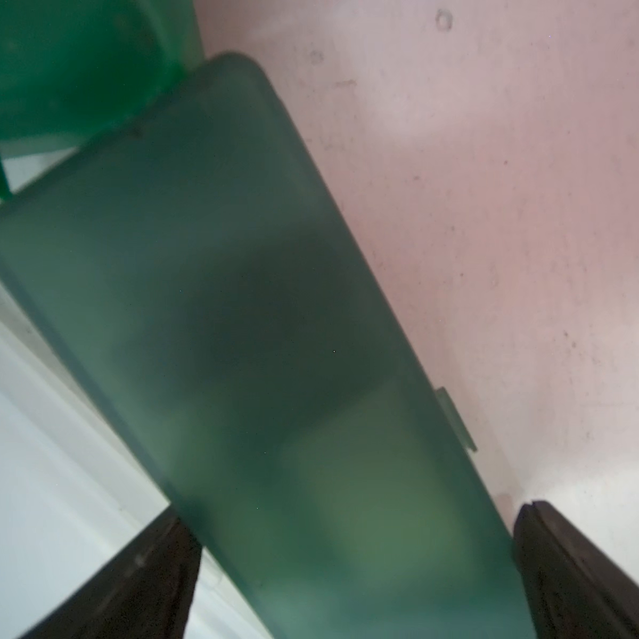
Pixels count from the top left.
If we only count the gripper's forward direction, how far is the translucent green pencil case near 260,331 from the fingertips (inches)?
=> 0.3 inches.
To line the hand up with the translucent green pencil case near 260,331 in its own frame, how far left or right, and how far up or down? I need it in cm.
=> 2.6 centimeters to the left / 5.0 centimeters up.
